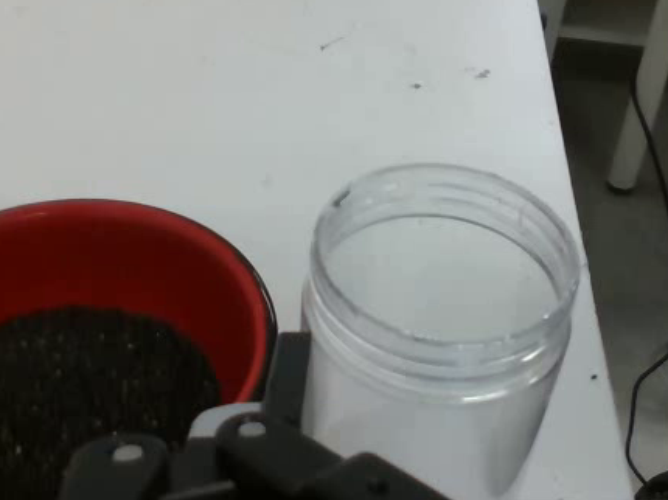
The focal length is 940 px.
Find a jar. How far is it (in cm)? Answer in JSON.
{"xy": [438, 294], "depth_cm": 23.9}
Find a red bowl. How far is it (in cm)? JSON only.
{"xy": [0, 266], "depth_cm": 38.5}
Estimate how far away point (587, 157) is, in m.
1.459
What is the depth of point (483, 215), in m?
0.234
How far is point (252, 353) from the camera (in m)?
0.339
